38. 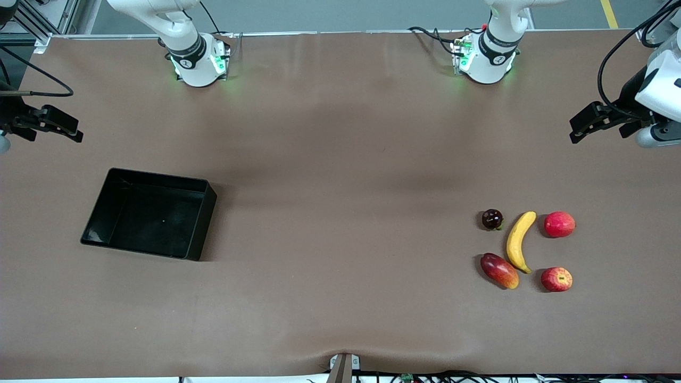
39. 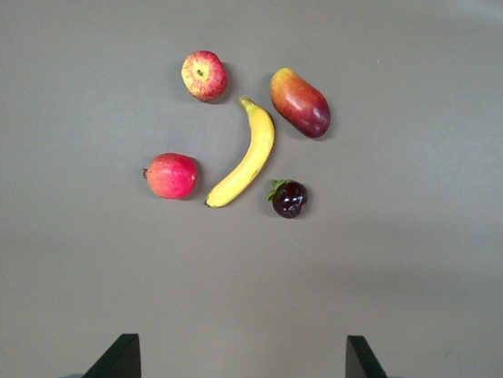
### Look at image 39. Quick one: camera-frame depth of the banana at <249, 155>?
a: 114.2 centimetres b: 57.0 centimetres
b: 57.0 centimetres

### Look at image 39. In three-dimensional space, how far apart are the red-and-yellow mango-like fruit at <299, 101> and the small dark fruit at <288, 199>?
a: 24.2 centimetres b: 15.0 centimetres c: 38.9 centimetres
b: 15.0 centimetres

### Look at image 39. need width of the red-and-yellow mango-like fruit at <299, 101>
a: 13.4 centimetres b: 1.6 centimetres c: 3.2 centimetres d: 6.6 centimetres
d: 6.6 centimetres

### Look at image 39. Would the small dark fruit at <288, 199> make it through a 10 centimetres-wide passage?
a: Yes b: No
a: Yes

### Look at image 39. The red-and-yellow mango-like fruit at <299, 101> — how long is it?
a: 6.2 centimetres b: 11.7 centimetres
b: 11.7 centimetres

